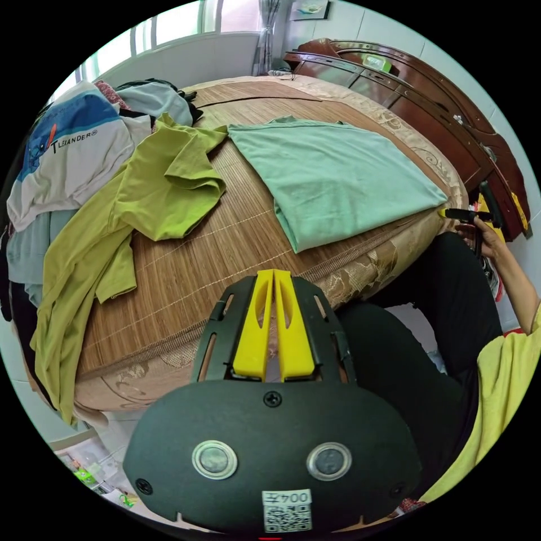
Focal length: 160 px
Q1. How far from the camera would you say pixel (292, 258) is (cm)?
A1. That's 36.0 centimeters.

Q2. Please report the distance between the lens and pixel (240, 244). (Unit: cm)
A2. 36.3 centimeters or so.

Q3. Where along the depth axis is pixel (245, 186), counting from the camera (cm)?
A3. Approximately 42.5 centimeters.

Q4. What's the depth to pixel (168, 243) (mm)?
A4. It's roughly 349 millimeters from the lens.

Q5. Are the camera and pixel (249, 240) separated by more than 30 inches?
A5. nope

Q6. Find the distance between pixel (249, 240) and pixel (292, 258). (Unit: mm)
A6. I get 109 millimeters.

